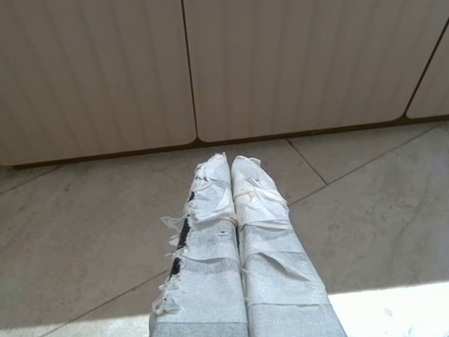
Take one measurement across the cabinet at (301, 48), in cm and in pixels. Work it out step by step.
Physical span ≈ 42.0 cm
Opposite edges: (188, 48), (432, 48)
Span in the image = 432 - 188 = 244 px
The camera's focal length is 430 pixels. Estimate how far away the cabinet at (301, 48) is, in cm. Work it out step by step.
Distance from the camera = focal length × physical span / span in the image = 430 × 42.0 / 244 = 74.0 cm
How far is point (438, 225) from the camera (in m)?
0.801
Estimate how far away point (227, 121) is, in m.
0.850
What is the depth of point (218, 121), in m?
0.846
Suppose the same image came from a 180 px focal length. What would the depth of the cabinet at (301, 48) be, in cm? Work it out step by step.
Distance from the camera = focal length × physical span / span in the image = 180 × 42.0 / 244 = 31.0 cm
